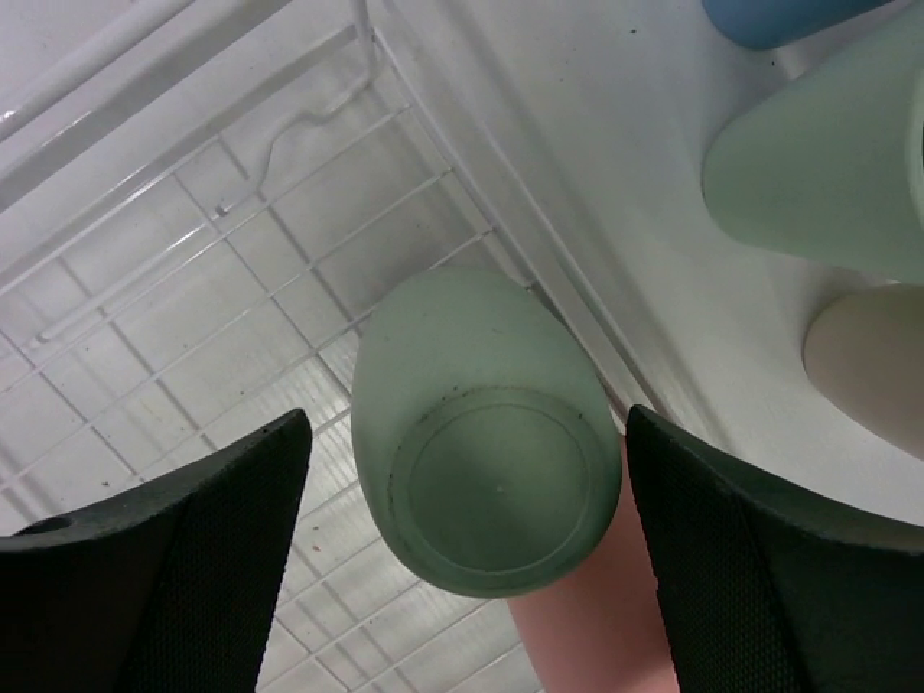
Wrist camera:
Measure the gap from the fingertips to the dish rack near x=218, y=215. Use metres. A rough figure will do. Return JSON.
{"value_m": 0.16}

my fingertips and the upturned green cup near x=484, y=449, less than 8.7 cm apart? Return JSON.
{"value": true}

